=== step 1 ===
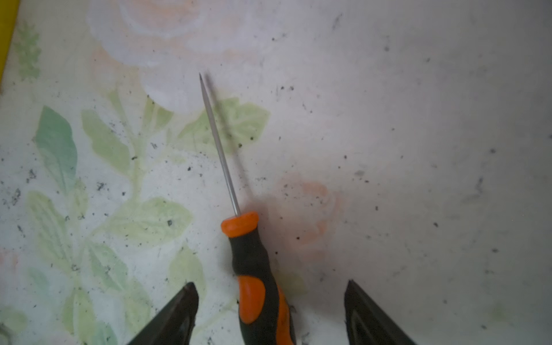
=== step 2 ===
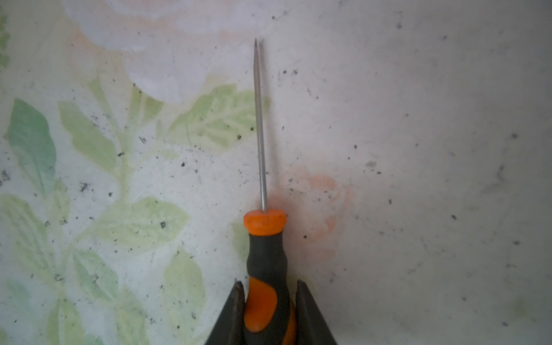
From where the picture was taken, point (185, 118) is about 10.1cm away.
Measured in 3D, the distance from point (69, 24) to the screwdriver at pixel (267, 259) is 15.7cm.
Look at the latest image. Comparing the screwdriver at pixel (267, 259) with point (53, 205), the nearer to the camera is the screwdriver at pixel (267, 259).
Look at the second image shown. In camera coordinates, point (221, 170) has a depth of 10.1cm.
